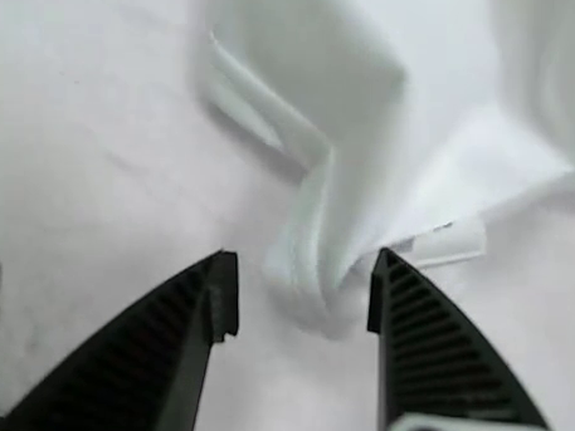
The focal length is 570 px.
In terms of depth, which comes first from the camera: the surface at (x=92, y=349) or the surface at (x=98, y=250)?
The surface at (x=92, y=349).
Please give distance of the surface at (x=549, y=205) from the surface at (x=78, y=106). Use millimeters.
142 mm.
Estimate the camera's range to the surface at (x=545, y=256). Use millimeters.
162 mm.
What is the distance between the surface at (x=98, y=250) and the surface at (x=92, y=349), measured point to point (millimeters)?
93 mm.
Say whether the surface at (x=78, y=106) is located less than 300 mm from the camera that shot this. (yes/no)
Yes.
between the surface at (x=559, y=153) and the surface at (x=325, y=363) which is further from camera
The surface at (x=325, y=363).
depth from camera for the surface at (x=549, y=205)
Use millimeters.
159 mm.
